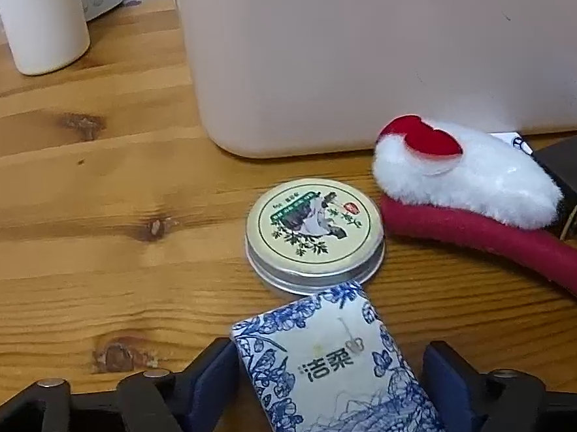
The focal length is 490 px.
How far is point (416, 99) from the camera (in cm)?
21.3
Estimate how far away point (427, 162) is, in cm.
16.6
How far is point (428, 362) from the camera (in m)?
0.142
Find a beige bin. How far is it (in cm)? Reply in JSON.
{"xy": [339, 5], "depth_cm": 16.9}
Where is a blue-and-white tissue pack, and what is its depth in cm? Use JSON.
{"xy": [342, 400], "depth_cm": 13.5}
